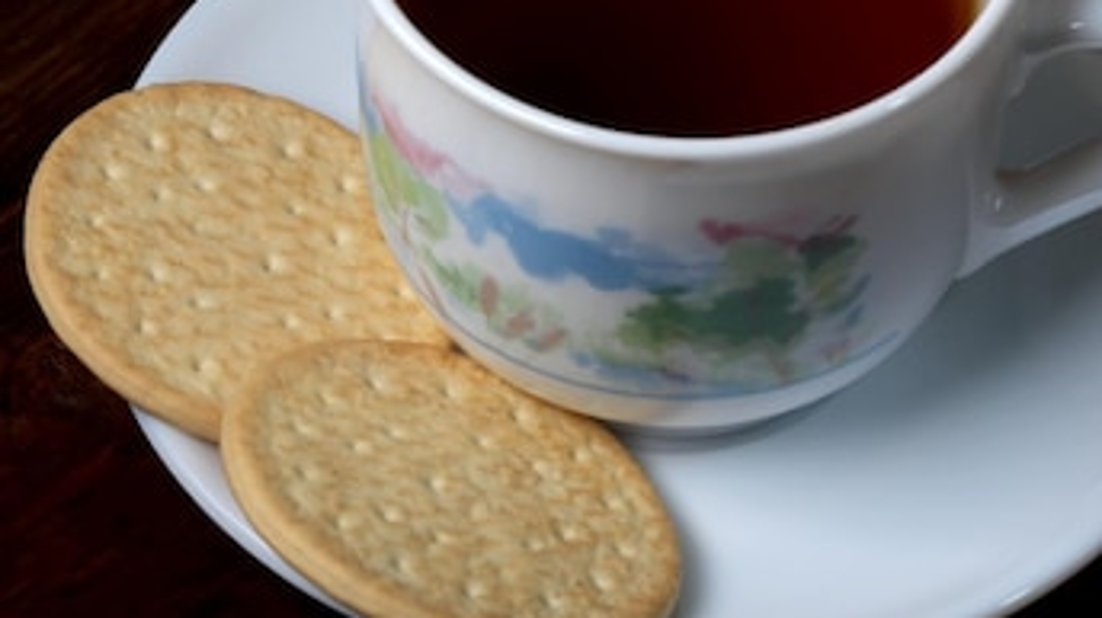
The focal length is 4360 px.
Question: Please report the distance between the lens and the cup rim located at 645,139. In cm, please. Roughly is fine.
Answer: 49 cm

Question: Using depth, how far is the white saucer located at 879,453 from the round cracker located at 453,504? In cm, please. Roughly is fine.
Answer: 6 cm

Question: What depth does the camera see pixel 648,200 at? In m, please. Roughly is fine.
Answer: 0.50 m

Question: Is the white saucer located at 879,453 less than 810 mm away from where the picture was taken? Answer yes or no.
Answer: yes

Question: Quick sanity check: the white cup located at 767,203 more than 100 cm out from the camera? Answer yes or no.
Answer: no

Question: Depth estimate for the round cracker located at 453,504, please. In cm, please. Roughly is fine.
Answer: 52 cm

